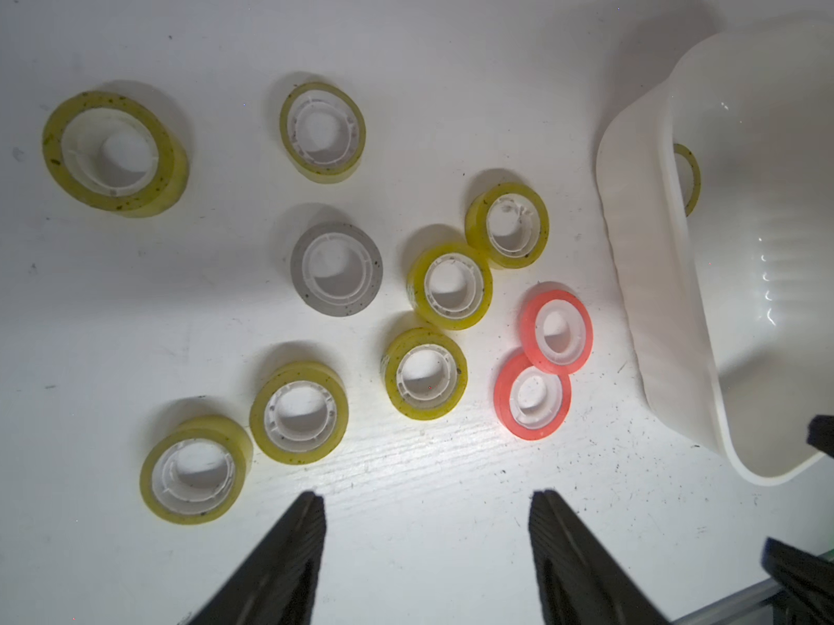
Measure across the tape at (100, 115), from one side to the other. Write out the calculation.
True span ≈ 4.7 cm
Edges: (90, 206), (141, 104)
Span in pixels = √((141 - 90)² + (206 - 104)²) = 114 px
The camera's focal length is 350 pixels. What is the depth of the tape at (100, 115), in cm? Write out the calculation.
Depth = focal length · true span / span in pixels = 350 · 4.7 / 114 = 14.4 cm
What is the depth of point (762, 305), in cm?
28.5
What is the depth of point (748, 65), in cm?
21.4
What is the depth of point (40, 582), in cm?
17.0
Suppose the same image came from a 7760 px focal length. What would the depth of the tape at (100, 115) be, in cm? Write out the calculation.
Depth = focal length · true span / span in pixels = 7760 · 4.7 / 114 = 319.9 cm
